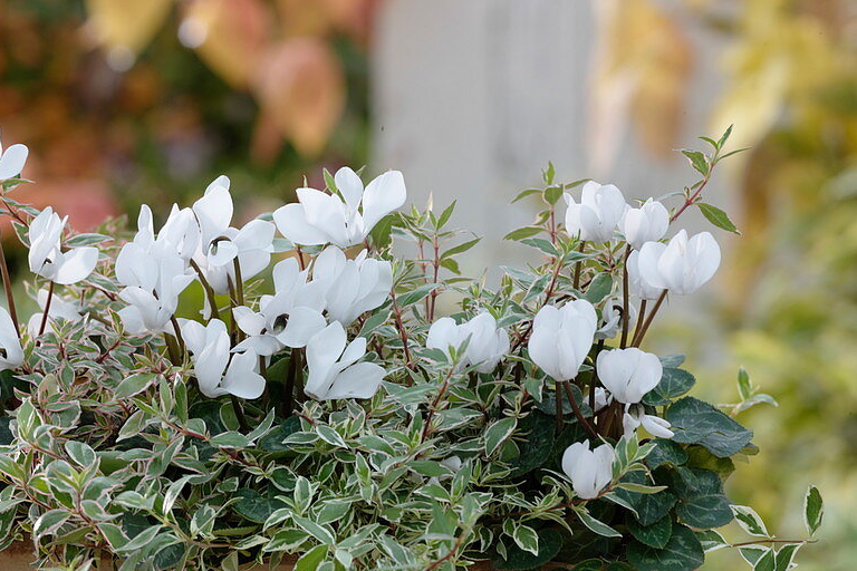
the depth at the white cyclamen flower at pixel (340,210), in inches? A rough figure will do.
37 inches, roughly.
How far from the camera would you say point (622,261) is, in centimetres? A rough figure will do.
About 96 centimetres from the camera.
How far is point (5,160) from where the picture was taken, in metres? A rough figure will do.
Roughly 0.96 metres.
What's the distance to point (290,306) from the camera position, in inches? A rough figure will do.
36 inches.
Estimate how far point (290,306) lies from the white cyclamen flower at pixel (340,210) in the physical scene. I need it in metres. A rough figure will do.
approx 0.05 metres
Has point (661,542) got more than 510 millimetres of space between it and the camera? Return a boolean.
true
